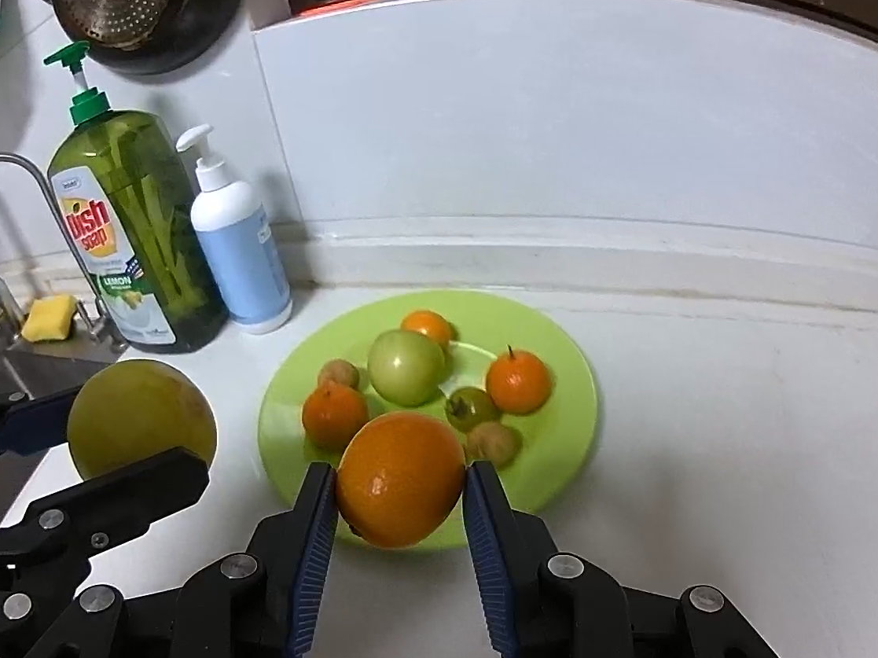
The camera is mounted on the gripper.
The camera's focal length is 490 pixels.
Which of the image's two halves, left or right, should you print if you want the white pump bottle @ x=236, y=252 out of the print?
right
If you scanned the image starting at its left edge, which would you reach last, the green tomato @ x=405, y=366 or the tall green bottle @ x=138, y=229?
the green tomato
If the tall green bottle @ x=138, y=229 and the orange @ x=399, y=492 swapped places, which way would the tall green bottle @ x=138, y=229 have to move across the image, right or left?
right
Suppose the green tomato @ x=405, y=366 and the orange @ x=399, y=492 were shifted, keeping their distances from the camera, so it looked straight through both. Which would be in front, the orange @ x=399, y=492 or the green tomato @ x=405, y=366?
the orange
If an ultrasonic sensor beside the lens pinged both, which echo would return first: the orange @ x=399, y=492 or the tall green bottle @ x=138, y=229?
the orange
